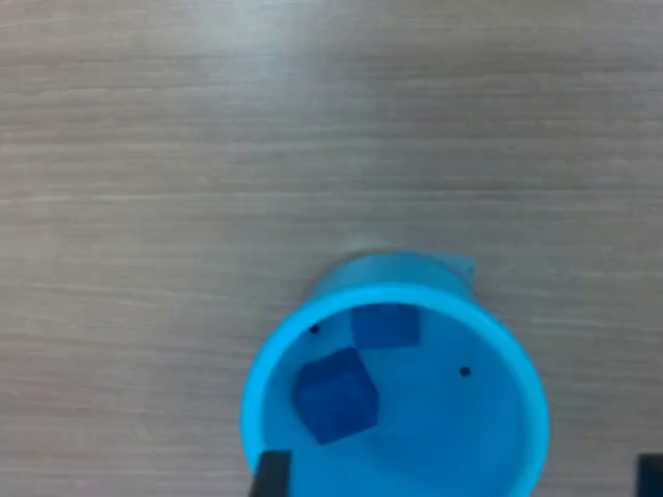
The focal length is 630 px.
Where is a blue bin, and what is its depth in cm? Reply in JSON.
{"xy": [459, 430], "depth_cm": 25.9}
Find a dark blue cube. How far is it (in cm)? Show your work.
Pixel: (335, 392)
Opposite edges: (320, 359), (350, 435)
Size in pixels = √((350 - 320)² + (435 - 359)²) = 82 px
Real size ≈ 3.3 cm
Depth = focal length · real size / size in pixels = 630 · 3.3 / 82 = 25.4 cm
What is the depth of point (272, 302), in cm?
27.6
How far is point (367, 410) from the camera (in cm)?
24.8
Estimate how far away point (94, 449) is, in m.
0.30
